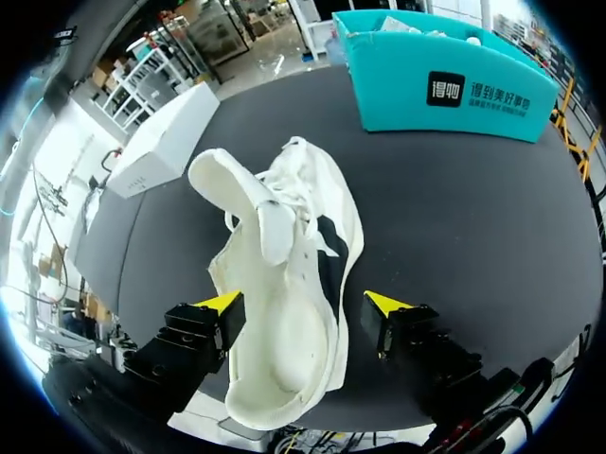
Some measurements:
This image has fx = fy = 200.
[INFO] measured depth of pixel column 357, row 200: 238 mm.
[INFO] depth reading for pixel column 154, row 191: 419 mm.
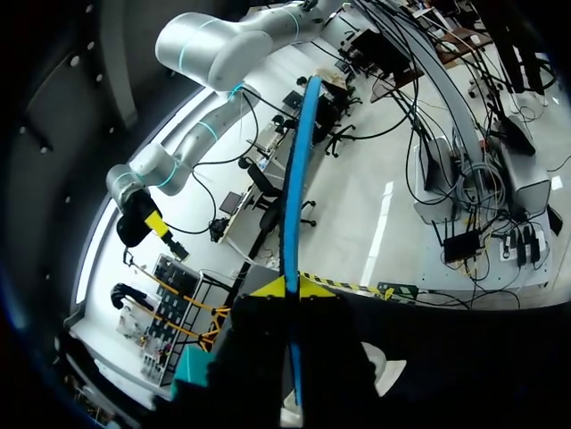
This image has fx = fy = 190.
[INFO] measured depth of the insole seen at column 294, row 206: 84 mm.
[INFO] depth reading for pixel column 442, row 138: 754 mm.
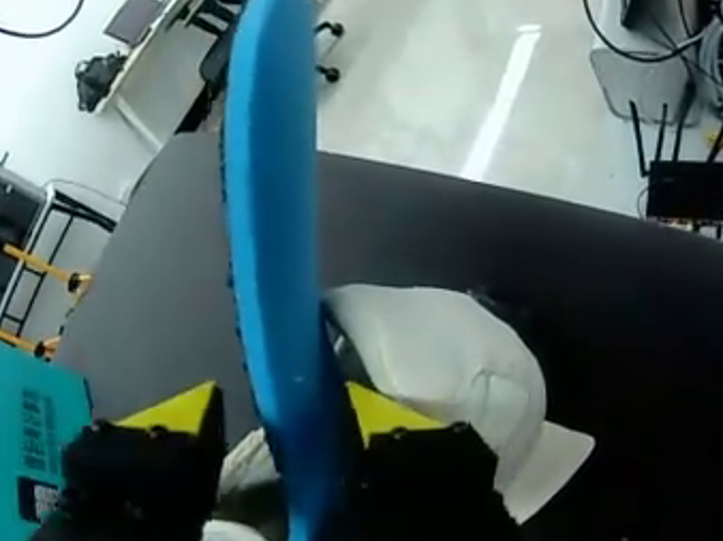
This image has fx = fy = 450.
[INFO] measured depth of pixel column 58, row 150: 2396 mm.
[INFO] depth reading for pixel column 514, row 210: 239 mm.
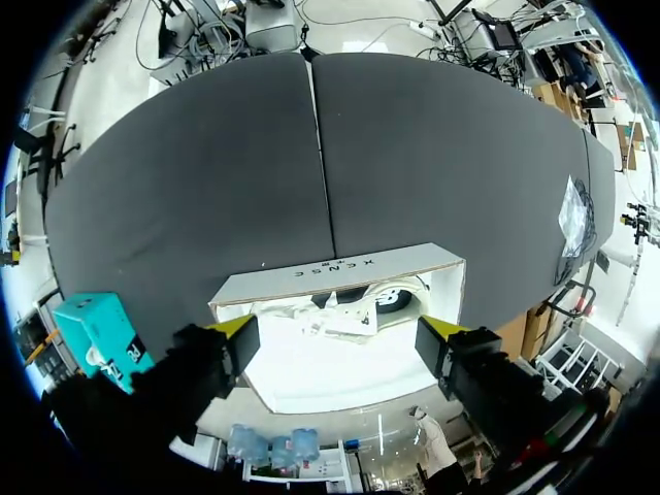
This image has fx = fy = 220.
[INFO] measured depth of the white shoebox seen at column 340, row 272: 309 mm.
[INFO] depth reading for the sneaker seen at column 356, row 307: 282 mm.
